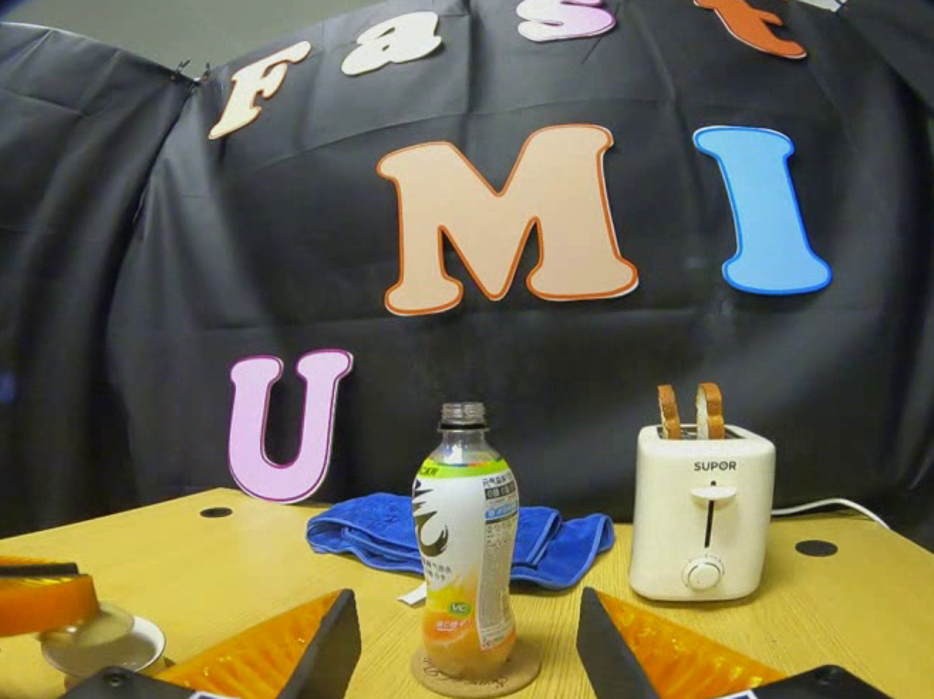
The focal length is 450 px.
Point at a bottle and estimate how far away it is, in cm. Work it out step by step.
Position in the image: (467, 550)
Edge pixels: (418, 548), (514, 546)
Apparent size = √((514 − 418)² + (548 − 546)²) = 96 px
Real size ≈ 6.3 cm
Distance from the camera = focal length × real size ÷ apparent size = 450 × 6.3 ÷ 96 = 29.5 cm
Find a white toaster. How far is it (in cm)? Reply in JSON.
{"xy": [704, 513], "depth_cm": 35.4}
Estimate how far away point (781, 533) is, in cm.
52.6
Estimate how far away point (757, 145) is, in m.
0.55
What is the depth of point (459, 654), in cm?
27.8
